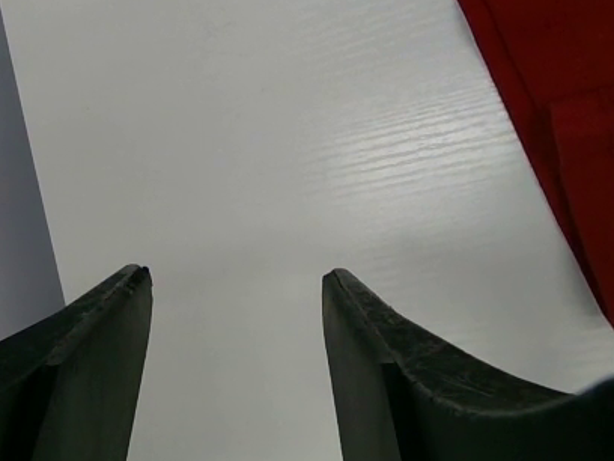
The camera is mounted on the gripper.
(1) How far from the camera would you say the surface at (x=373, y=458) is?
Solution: 3.3 in
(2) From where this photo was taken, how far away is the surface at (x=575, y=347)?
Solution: 10.0 in
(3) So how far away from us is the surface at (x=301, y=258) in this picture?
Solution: 11.4 in
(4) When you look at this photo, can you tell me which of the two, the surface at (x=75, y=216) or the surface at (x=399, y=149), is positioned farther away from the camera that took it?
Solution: the surface at (x=75, y=216)
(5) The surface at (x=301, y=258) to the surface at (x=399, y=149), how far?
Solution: 2.7 in
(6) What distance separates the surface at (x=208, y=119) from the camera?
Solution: 11.7 in
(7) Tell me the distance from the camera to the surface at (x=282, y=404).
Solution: 11.9 in
